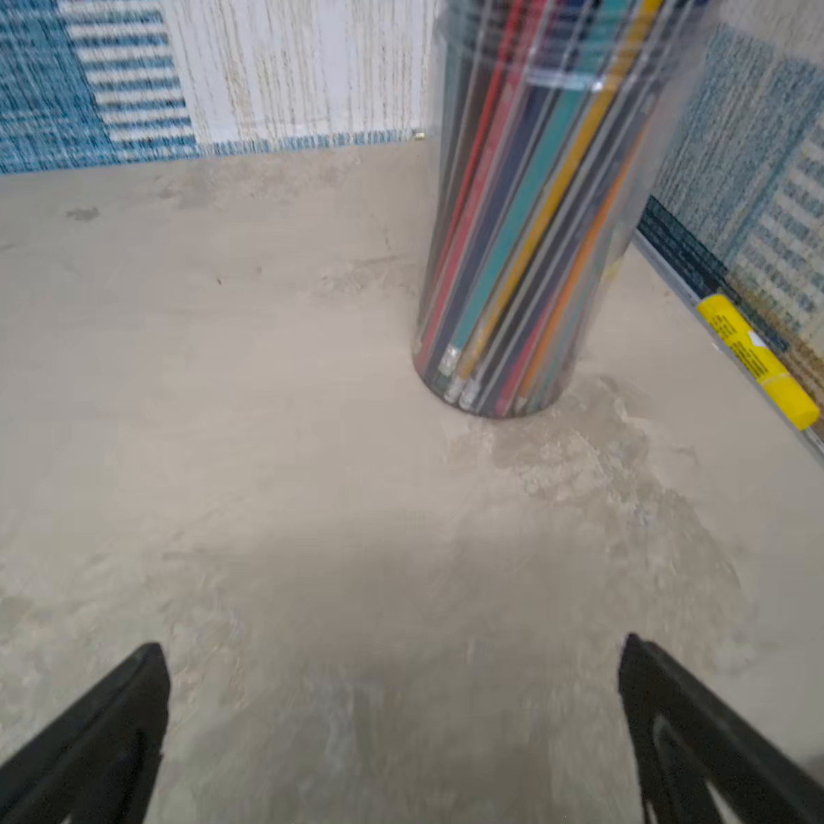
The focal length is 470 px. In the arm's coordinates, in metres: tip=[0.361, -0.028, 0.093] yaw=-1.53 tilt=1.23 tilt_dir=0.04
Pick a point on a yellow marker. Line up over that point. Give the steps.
Yellow marker: at (758, 360)
Spot straight below the gripper: (401, 756)
Offset right in the picture ≈ 0.207 m
Offset up in the picture ≈ 0.180 m
Picture right, in the arm's axes = (cos(yaw), sin(yaw)) = (cos(-1.53), sin(-1.53)) = (0.041, -0.999)
Picture up, in the arm's axes = (-sin(yaw), cos(yaw)) = (0.999, 0.041)
Move = offset right · picture right + offset up · picture up = 0.207 · (0.041, -0.999) + 0.180 · (0.999, 0.041) = (0.188, -0.199) m
Goal = tip + move = (0.361, -0.028) + (0.188, -0.199) = (0.549, -0.227) m
Length of the move = √(0.188² + (-0.199)²) = 0.274 m
Lined up before moving (within 0.02 m)? 0.274 ≥ 0.02, so no
